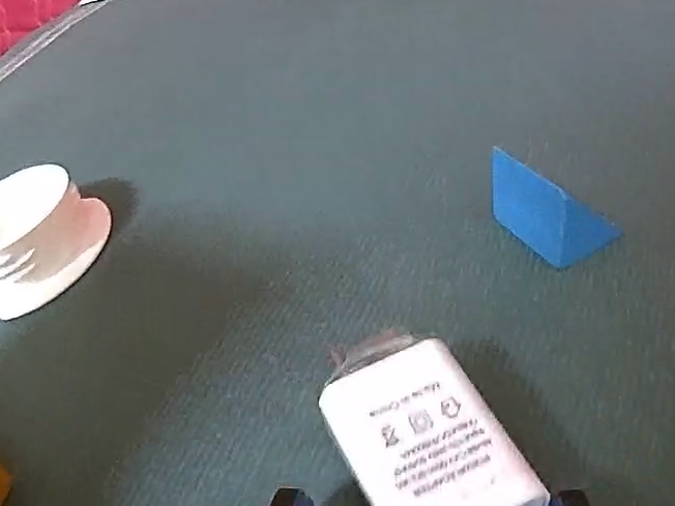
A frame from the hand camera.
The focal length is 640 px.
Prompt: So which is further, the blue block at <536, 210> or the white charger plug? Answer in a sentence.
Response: The blue block is deeper.

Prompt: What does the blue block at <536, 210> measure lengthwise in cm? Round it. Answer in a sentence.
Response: It measures roughly 4 cm.

